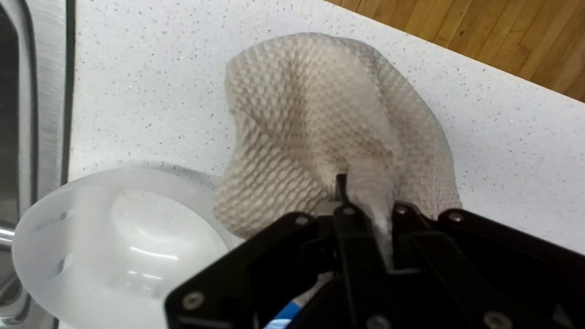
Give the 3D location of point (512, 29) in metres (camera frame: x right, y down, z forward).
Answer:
(0.648, -0.402, 0.997)

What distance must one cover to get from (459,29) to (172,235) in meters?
0.99

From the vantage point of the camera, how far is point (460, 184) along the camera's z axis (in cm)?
38.4

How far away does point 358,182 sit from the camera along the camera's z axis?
14.1cm

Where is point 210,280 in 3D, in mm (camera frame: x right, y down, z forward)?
(-23, 32, 93)

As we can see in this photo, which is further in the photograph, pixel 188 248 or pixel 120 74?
pixel 188 248

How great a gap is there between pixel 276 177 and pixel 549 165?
1.190 ft

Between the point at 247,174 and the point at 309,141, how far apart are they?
0.03m

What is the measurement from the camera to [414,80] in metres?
0.33

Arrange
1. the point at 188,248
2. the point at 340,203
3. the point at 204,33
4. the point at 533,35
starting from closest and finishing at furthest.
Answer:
the point at 340,203
the point at 204,33
the point at 188,248
the point at 533,35

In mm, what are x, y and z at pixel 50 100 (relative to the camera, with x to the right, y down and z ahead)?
(-243, -65, 335)

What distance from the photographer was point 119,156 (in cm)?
36.3

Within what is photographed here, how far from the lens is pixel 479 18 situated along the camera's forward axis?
98.2cm

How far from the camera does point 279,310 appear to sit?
0.11 m

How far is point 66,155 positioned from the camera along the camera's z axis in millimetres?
365

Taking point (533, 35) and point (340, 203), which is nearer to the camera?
point (340, 203)

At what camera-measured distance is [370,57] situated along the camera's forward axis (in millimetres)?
162

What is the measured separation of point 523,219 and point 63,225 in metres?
0.52

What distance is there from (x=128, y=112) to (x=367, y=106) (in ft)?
0.92

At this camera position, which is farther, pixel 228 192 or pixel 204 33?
pixel 204 33

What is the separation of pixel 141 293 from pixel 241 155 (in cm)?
34.7

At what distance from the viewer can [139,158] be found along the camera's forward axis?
1.196 feet

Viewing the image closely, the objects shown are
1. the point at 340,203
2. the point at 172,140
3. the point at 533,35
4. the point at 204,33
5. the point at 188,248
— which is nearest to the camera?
the point at 340,203
